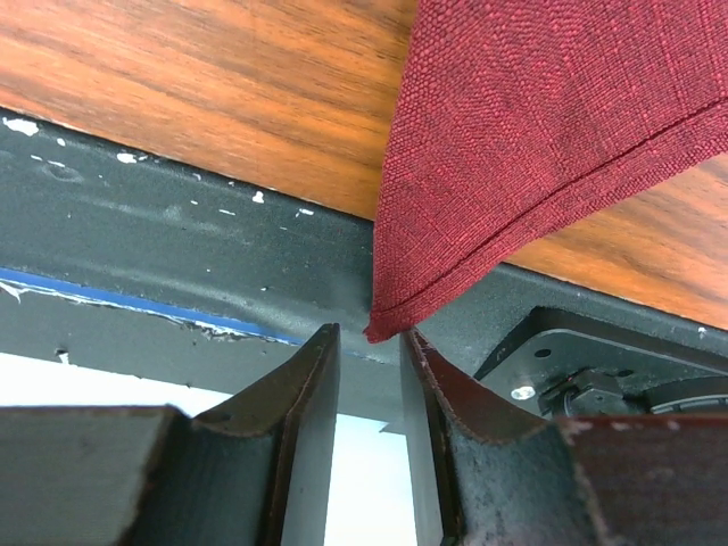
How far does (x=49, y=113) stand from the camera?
107 mm

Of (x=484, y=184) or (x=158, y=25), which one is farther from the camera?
(x=484, y=184)

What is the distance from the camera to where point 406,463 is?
269 millimetres

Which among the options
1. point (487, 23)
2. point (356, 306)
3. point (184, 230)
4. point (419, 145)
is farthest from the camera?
point (356, 306)

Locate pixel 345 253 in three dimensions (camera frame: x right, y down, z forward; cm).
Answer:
(-0.9, -0.8, 13.9)

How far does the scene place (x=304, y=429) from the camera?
74 mm

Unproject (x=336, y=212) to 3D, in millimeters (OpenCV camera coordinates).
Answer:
(-11, -20, 130)

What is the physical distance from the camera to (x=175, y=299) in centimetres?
15.5

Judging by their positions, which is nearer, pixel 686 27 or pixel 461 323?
pixel 686 27

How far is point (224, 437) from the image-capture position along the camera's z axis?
1.65 inches

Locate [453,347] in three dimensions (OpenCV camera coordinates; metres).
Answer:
(0.032, 0.027, 0.176)

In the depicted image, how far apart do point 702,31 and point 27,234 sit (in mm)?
180

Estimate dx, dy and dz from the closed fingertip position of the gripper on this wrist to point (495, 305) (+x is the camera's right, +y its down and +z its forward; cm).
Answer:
(4.5, -0.9, 0.9)

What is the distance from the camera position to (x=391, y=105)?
0.105 m

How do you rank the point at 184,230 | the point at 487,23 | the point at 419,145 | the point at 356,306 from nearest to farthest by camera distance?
the point at 487,23
the point at 419,145
the point at 184,230
the point at 356,306

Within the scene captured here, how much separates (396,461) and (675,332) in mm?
164

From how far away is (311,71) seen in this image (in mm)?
100

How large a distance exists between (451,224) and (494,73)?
4.1 centimetres

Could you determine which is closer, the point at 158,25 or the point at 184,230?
the point at 158,25

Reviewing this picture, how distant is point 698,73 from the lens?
9.7 centimetres

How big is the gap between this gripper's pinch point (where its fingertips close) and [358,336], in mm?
21

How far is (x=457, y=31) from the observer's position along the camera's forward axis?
8.8cm

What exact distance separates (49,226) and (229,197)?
5.7 cm

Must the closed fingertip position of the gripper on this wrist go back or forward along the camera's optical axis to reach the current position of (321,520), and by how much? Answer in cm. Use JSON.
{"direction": "back", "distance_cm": 4.9}

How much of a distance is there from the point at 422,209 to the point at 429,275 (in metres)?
0.023

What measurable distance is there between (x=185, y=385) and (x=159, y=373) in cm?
1.3

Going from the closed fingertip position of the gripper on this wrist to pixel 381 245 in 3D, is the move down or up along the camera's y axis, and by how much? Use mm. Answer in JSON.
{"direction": "up", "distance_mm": 28}
